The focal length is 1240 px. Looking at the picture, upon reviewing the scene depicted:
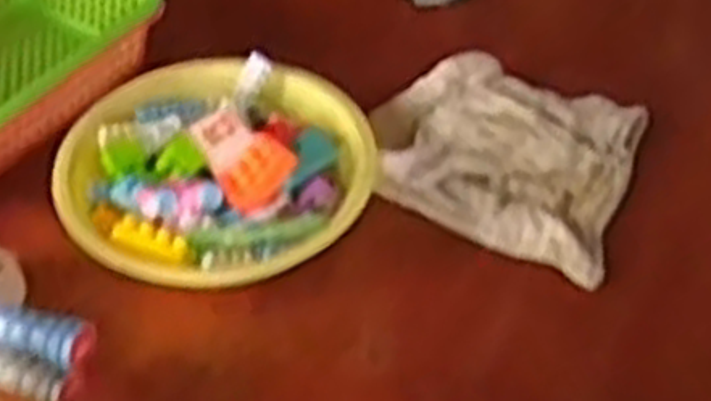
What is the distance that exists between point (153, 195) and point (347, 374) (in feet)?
0.66

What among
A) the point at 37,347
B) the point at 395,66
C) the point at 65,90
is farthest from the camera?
the point at 395,66

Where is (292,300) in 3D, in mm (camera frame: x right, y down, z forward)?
(-50, 78, 983)

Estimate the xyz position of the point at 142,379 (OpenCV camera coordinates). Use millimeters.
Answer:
(-152, 127, 891)

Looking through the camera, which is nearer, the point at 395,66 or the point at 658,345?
the point at 658,345

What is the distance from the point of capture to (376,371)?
3.039ft

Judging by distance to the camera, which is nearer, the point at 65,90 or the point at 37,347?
the point at 37,347

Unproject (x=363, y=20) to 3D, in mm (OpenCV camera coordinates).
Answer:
(9, -193, 1318)

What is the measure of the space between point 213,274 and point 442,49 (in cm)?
44.6

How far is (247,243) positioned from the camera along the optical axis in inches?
37.51

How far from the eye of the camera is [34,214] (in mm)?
1032

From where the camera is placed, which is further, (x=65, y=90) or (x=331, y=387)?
(x=65, y=90)

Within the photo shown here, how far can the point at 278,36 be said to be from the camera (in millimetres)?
1370

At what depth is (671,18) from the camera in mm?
1185

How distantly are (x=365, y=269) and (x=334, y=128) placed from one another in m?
0.13

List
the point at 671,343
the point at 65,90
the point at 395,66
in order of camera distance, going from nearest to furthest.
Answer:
the point at 671,343 < the point at 65,90 < the point at 395,66

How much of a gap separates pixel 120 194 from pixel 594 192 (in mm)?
390

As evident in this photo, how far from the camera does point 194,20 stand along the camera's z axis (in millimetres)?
1390

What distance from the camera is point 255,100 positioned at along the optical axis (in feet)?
3.52

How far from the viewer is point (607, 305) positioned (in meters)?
0.96

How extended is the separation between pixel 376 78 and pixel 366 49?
3.4 centimetres

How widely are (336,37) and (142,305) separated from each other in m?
0.46

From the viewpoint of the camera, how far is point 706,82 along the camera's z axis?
111.4cm
